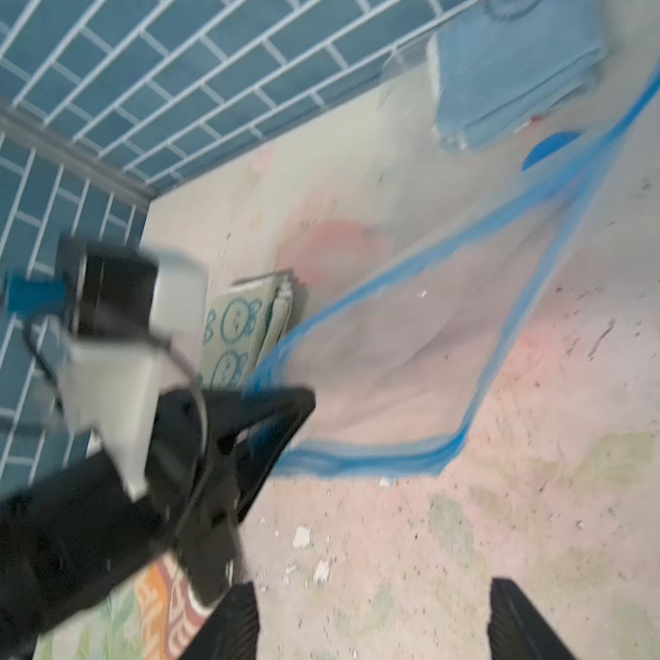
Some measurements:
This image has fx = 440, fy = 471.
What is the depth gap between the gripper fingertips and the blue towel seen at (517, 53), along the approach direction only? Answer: about 37.1 centimeters
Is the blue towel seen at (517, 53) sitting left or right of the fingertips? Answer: right
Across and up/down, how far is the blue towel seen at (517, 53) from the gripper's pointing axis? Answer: 12.8 centimeters right, 13.0 centimeters up
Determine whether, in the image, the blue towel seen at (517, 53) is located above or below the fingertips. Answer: above
